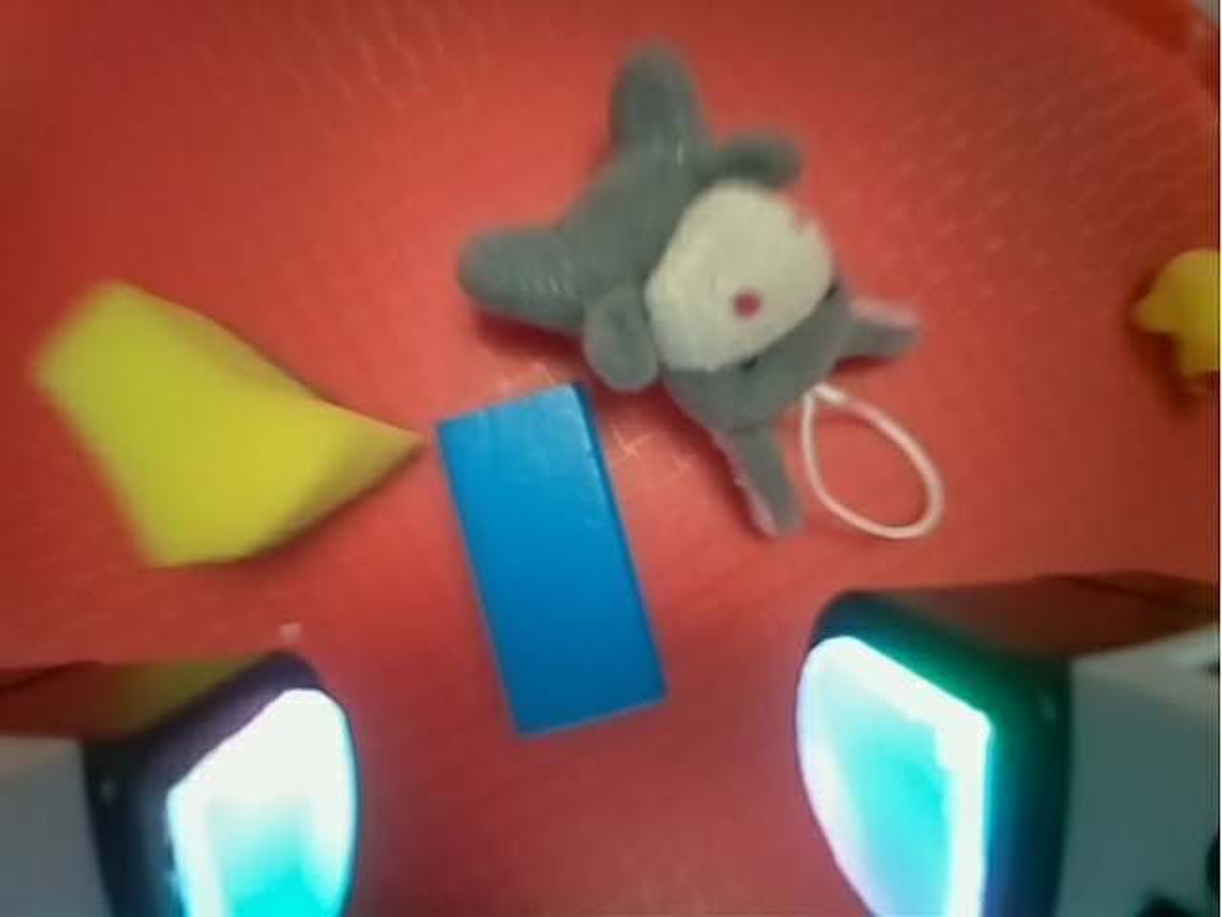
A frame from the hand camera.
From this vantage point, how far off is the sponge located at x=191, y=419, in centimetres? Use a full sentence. Looking through the camera, the sponge located at x=191, y=419 is about 10.3 centimetres away.
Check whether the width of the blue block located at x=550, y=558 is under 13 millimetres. No
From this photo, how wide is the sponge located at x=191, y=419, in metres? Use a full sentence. Side to side, the width of the sponge located at x=191, y=419 is about 0.057 metres.
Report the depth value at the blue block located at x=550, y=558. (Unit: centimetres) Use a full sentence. The camera sees the blue block located at x=550, y=558 at a depth of 11.3 centimetres.
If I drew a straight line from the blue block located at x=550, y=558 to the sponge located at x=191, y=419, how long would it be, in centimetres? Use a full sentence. Measured in 3D, the distance from the blue block located at x=550, y=558 to the sponge located at x=191, y=419 is 6.5 centimetres.
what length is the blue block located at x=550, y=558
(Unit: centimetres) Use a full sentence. The maximum extent of the blue block located at x=550, y=558 is roughly 6.0 centimetres.
